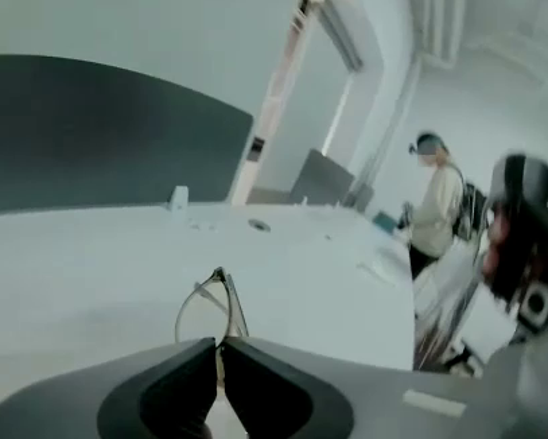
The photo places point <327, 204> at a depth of 127.0 cm.
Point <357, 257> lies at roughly 72.6 cm from the camera.
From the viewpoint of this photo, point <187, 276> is 27.5 cm away.
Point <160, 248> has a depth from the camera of 29.9 cm.
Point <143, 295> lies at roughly 20.5 cm from the camera.
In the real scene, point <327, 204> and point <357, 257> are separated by 59.0 cm, point to point.
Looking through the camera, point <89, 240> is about 22.8 cm away.
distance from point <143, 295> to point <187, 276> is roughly 7.7 cm
